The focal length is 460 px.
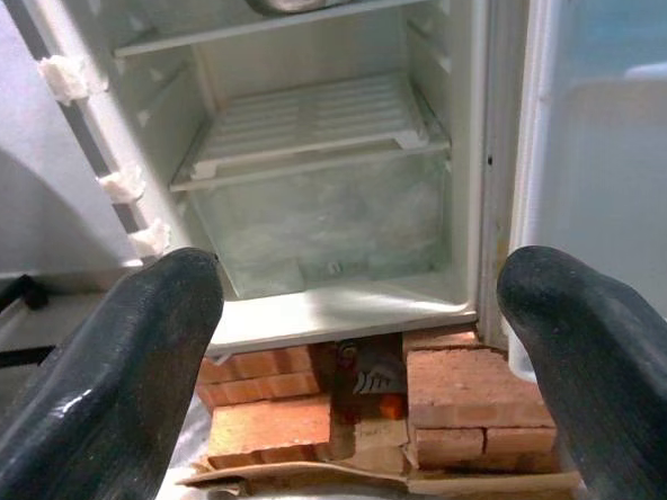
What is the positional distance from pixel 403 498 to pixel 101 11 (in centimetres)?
77.7

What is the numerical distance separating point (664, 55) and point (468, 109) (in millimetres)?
206

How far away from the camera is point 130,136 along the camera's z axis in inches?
20.77

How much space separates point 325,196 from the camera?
0.64 m

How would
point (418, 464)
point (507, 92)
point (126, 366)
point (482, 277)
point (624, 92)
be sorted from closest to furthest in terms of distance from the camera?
point (126, 366) → point (624, 92) → point (507, 92) → point (482, 277) → point (418, 464)

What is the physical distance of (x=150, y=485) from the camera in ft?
0.24

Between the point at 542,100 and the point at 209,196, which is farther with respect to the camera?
the point at 209,196

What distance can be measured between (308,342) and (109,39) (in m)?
0.47

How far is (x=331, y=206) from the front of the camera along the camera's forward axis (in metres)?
0.65

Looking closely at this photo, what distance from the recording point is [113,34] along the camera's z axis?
0.52 meters

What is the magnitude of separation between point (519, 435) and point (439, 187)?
0.36 meters

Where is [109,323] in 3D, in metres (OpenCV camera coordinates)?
(-0.032, 0.010, 0.064)

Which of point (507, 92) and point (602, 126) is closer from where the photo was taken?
point (602, 126)

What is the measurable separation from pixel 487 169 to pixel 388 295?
0.28m

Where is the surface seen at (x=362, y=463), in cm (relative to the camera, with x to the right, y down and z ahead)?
(4.7, 35.1, 74.9)

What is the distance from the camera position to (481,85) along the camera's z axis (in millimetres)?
453

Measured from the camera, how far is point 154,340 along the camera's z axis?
0.225ft

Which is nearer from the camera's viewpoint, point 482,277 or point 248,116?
point 482,277

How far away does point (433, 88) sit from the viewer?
0.63 m

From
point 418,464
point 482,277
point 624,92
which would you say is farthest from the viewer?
point 418,464

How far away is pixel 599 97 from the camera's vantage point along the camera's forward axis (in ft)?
1.08

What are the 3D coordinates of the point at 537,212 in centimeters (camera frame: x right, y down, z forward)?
(18.0, -3.3, 39.7)

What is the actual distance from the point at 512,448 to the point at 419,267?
292mm
